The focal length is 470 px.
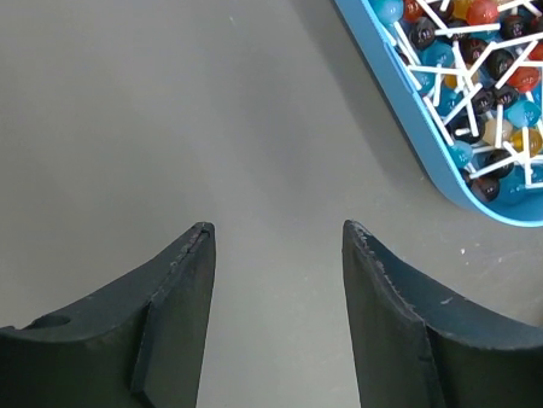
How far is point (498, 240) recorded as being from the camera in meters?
0.253

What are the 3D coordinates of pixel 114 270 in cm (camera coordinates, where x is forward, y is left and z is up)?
(24.4, 8.1, -3.4)

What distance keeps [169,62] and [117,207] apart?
0.078m

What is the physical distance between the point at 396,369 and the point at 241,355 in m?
0.182

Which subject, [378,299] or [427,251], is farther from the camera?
[427,251]

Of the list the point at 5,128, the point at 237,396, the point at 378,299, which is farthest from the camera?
the point at 237,396

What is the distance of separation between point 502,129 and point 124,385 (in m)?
0.218

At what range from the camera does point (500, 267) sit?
0.254 m

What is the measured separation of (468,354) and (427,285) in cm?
4.5

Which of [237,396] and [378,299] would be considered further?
[237,396]

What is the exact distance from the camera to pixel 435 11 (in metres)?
0.220

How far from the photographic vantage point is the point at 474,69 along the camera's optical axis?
21.8 centimetres

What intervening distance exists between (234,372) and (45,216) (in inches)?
4.99

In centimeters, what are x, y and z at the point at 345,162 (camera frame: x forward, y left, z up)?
(24.4, -3.8, 2.2)

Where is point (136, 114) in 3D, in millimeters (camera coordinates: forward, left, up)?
(236, 68, 46)

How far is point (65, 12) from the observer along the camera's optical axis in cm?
22.9

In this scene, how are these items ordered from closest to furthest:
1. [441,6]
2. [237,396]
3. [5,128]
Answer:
[441,6], [5,128], [237,396]

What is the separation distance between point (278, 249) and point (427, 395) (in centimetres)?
18.3

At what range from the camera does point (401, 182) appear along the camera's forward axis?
0.809ft

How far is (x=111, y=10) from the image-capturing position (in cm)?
23.0

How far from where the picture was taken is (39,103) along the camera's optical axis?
0.233m

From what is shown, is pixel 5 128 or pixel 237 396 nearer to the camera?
pixel 5 128

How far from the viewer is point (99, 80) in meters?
0.234
